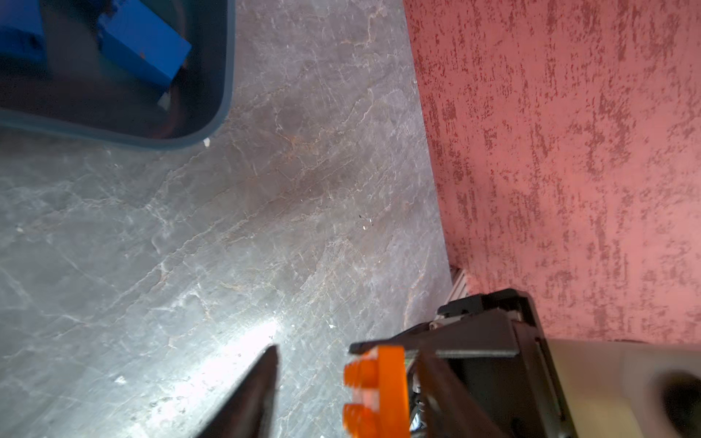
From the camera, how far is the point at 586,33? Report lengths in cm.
Maybe 39.8 cm.
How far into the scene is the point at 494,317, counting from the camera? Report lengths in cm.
Approximately 13.0 cm.
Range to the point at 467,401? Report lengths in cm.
6.6 cm or so.
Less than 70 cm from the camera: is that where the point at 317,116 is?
Yes.
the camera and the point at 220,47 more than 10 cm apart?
Yes.
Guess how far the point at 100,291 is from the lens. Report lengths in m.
I'd estimate 0.171 m.
